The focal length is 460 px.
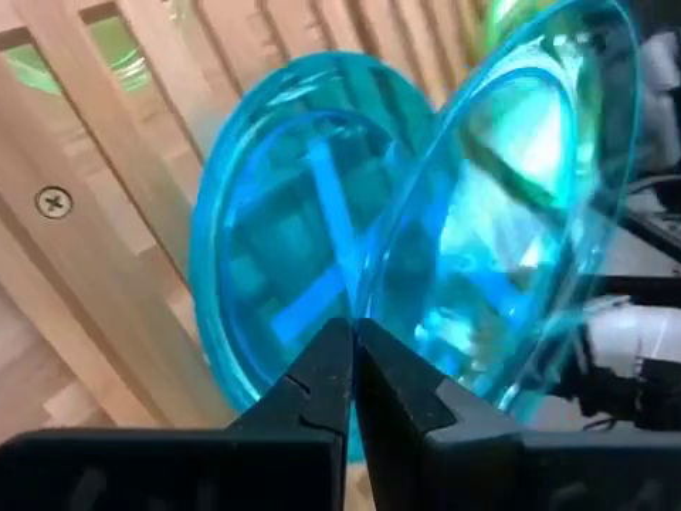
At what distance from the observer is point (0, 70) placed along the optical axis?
4.38 inches

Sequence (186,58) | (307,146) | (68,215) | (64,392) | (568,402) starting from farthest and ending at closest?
(568,402) → (64,392) → (307,146) → (186,58) → (68,215)

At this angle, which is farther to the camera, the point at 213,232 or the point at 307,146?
the point at 307,146

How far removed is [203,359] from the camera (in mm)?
150

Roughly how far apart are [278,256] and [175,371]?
0.166 ft

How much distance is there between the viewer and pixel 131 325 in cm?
13.4

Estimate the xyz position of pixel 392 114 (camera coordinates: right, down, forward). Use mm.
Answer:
(21, -59, 194)

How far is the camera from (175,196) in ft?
0.472

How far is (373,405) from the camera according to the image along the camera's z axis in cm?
8.2

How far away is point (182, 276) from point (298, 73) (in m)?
0.080

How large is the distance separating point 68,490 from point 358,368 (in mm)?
60

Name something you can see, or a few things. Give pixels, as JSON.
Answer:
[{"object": "cyan plate", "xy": [281, 256]}]

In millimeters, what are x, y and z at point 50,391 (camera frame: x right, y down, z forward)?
(-173, 81, 261)

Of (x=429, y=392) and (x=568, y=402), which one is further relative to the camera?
(x=568, y=402)

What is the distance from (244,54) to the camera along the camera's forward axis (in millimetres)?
163

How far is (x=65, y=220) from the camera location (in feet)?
0.401

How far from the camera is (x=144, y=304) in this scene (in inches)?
5.40

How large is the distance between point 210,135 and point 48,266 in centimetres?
6.5
